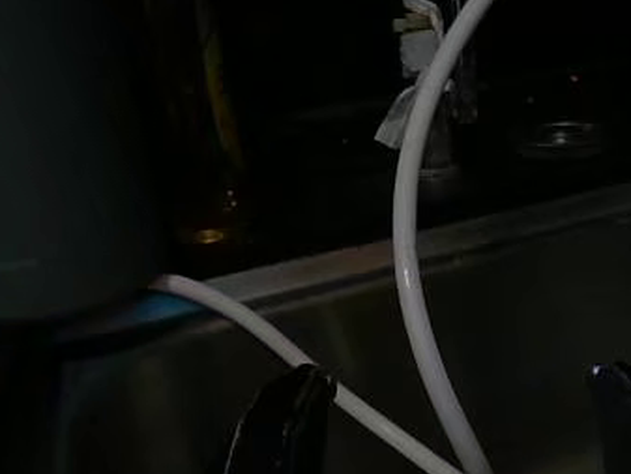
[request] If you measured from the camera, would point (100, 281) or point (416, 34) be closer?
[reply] point (100, 281)
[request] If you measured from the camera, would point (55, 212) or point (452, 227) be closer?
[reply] point (55, 212)
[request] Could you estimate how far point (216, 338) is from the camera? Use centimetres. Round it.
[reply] 42
